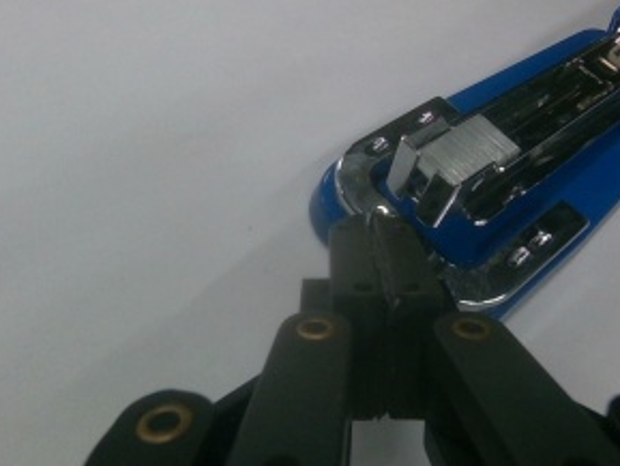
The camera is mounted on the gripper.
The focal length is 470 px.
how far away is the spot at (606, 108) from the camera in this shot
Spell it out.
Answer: Twelve centimetres
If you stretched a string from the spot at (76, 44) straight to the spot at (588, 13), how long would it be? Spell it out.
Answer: Nineteen centimetres
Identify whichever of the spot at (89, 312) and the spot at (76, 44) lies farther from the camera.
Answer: The spot at (76, 44)
